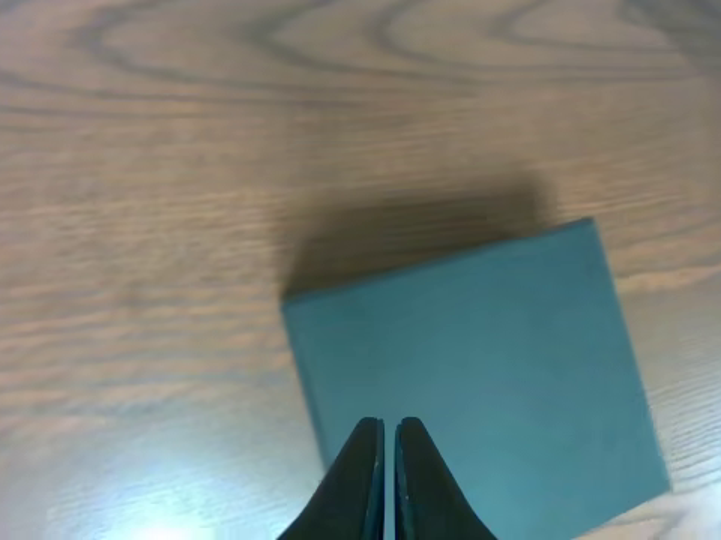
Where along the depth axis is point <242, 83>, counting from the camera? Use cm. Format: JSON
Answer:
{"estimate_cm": 35.4}
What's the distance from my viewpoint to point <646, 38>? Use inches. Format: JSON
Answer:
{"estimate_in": 17.1}
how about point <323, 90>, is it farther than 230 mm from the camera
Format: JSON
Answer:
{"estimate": true}
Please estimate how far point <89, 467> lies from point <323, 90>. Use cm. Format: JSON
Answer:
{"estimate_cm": 29.7}
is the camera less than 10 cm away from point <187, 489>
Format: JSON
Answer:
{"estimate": false}
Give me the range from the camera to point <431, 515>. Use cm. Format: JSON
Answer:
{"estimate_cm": 5.8}
